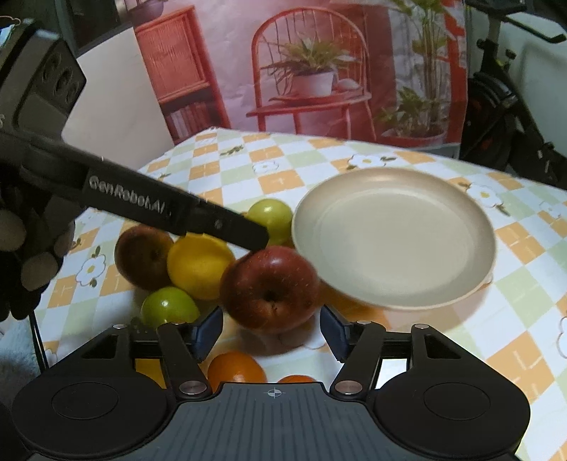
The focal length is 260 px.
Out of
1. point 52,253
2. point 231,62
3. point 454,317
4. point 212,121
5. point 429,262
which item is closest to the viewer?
point 52,253

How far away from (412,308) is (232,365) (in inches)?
4.64

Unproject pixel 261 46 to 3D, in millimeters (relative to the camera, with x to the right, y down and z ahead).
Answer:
(-31, -635, 654)

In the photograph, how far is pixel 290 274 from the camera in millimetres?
139

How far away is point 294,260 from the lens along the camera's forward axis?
143 mm

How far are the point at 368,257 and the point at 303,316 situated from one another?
0.106 metres

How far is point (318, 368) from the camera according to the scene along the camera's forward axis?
0.538 feet

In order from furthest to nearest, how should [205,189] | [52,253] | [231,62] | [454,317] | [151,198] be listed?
[231,62]
[205,189]
[454,317]
[52,253]
[151,198]

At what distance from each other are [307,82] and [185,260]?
81.2cm

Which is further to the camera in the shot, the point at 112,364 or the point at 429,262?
the point at 429,262

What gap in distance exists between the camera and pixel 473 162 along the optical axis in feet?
3.161

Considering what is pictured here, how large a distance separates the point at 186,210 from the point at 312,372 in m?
0.130

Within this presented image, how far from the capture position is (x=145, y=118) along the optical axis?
99.8 centimetres

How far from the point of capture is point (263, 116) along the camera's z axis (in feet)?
2.704

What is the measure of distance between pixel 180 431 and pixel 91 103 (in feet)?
4.494

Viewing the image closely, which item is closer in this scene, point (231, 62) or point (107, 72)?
point (231, 62)

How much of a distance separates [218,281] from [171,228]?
0.324 ft

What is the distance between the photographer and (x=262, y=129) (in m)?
0.858

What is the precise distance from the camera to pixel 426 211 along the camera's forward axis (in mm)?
243

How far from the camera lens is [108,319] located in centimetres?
23.1

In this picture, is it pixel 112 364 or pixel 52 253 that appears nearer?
pixel 112 364

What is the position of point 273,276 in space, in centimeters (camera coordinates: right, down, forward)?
(0.1, 1.4, 13.9)

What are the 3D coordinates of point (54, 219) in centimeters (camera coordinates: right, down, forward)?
(-12.4, -1.7, 11.2)
